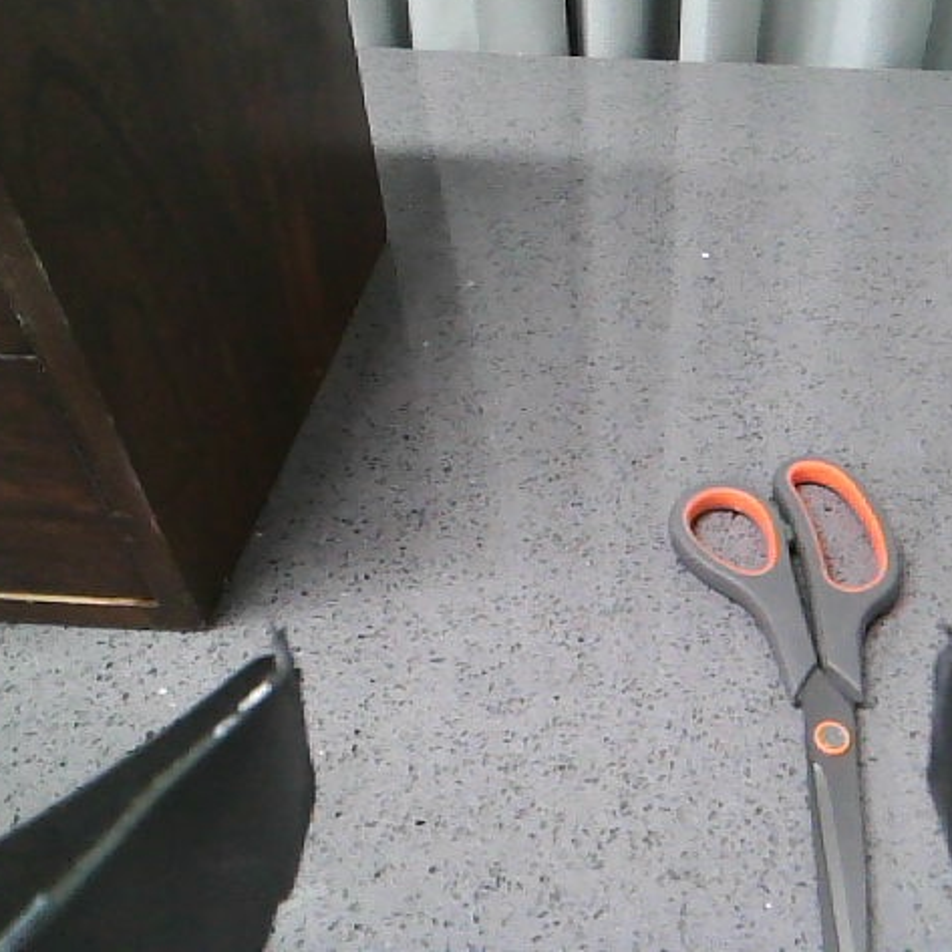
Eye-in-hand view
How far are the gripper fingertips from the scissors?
8.5 inches
